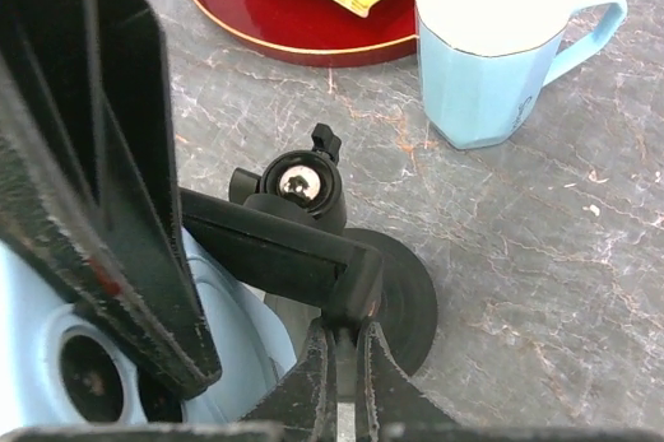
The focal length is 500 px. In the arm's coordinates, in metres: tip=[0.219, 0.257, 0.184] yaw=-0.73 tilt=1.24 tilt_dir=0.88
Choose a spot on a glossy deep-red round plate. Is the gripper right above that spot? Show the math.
Glossy deep-red round plate: at (281, 18)
Going straight down, the gripper lands at: (350, 334)
Offset right in the image ≈ -0.075 m
Offset up in the image ≈ 0.303 m
Image right, in the arm's axes = (cos(yaw), sin(yaw)) = (cos(-0.73), sin(-0.73)) = (0.745, -0.667)
Image up, in the arm's axes = (-sin(yaw), cos(yaw)) = (0.667, 0.745)
Move = offset right × image right + offset up × image up = -0.075 × (0.745, -0.667) + 0.303 × (0.667, 0.745) = (0.146, 0.276) m
Goal = tip + move = (0.219, 0.257) + (0.146, 0.276) = (0.365, 0.533) m
Length of the move = √(0.146² + 0.276²) = 0.312 m
Lined up (within 0.02 m)? 0.312 ≥ 0.02, so no
